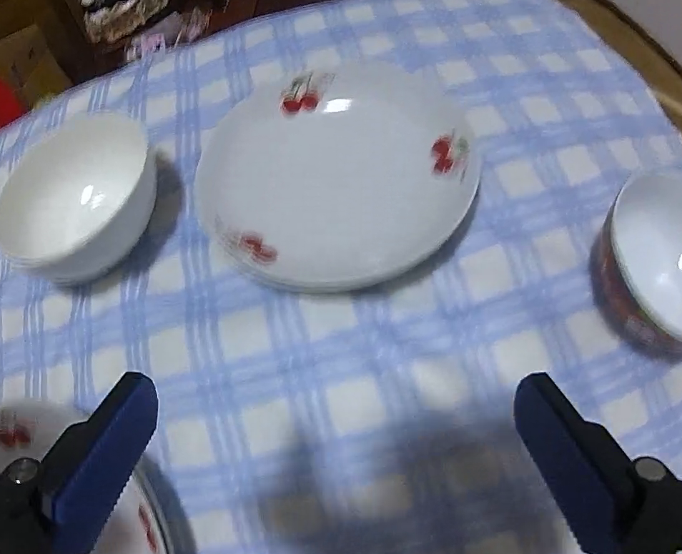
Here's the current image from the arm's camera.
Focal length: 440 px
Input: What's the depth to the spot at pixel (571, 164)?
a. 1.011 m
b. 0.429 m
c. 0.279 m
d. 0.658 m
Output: c
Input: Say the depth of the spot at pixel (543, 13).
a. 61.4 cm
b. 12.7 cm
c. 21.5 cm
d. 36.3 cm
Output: d
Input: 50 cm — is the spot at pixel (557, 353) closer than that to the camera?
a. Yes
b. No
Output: a
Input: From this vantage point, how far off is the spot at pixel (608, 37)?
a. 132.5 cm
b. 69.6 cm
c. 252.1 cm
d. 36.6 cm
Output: d
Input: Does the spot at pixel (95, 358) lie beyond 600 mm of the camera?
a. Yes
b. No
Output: b
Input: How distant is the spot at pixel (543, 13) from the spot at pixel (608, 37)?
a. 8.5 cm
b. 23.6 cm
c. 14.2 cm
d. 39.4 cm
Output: a
